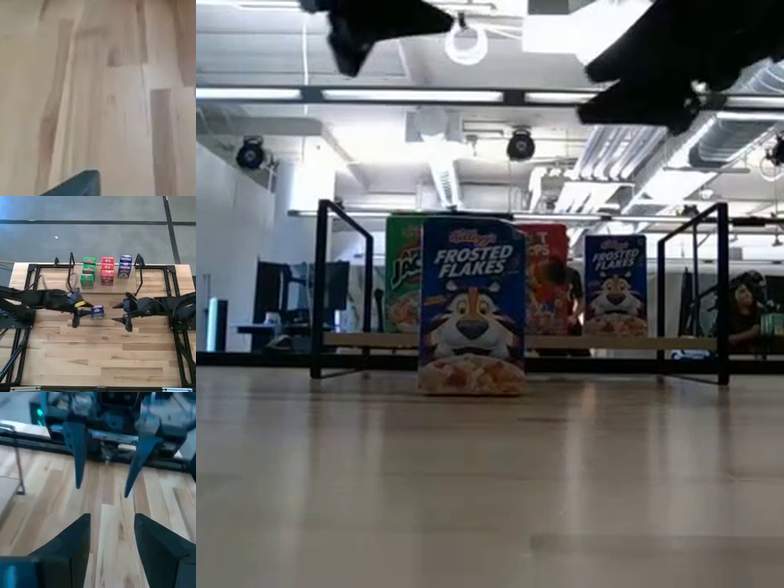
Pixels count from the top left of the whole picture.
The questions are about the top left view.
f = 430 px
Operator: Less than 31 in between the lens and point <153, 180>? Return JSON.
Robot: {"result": true}
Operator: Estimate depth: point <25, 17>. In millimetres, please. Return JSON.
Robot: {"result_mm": 549}
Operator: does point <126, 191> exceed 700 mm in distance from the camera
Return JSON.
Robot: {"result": false}
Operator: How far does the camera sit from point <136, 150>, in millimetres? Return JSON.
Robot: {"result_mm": 371}
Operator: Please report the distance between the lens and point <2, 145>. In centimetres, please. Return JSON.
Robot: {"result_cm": 40.0}
